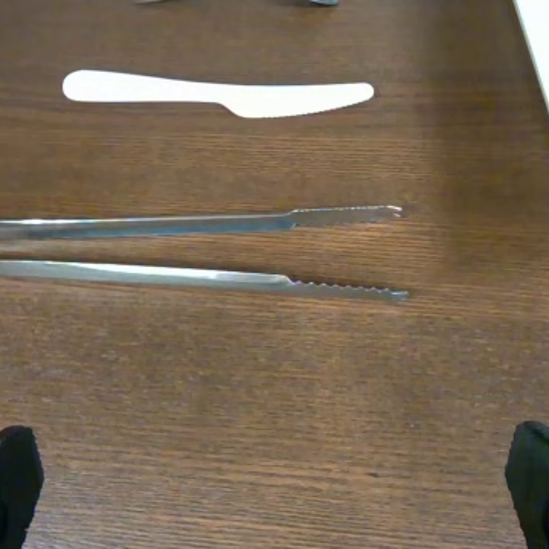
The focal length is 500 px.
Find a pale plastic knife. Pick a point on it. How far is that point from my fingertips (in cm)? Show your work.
Where the fingertips would meet: pixel (273, 451), depth ≈ 9.5 cm
Pale plastic knife: pixel (95, 86), depth ≈ 28.6 cm
Ahead = object depth − fingertip depth = 28.6 − 9.5 = 19.1 cm
Right of the fingertips ≈ -10.5 cm
Down from the fingertips ≈ -14.4 cm
Straight-line distance = √(ahead² + right² + down²) = √(19.1² + (-10.5)² + (-14.4)²) = 26.1 cm
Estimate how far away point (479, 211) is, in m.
0.223
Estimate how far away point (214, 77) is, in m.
0.279
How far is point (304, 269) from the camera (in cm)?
21.9
